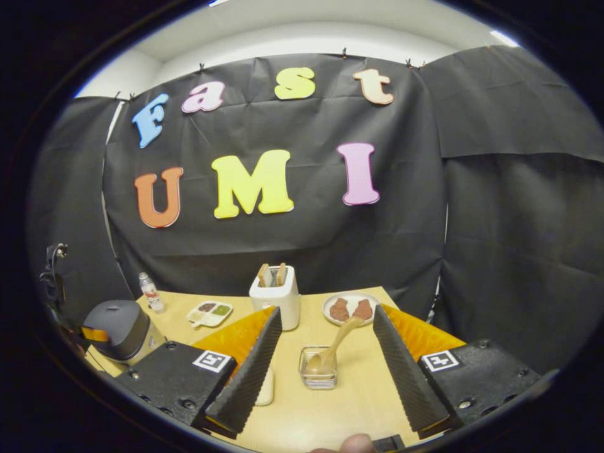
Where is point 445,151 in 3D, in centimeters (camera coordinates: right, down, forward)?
(71.2, -44.0, 77.5)

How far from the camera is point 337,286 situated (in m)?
0.92

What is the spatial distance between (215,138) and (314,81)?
61.0 centimetres

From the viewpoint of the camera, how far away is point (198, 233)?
0.87m

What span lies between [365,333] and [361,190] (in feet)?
2.17

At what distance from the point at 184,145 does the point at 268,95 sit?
50.4cm

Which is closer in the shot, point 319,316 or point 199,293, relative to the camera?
point 319,316

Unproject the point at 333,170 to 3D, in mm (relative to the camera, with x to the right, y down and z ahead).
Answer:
(134, -284, 867)

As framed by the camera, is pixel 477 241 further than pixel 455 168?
No

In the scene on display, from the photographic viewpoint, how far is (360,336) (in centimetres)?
49.4

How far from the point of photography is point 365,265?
3.014 feet

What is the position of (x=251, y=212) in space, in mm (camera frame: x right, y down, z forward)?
(-225, -67, 881)

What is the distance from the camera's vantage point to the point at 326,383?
0.29m

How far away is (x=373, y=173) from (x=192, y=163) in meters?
0.86

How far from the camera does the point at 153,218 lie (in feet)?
2.73

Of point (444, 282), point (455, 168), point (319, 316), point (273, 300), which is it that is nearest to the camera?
point (273, 300)

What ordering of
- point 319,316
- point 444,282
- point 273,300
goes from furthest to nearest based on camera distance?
1. point 444,282
2. point 319,316
3. point 273,300

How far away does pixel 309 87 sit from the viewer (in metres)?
0.82

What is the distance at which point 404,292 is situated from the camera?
3.091 feet

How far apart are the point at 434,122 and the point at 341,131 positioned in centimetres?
54.6

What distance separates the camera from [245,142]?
846mm

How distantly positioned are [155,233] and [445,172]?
60.14 inches

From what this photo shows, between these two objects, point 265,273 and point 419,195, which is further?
point 419,195
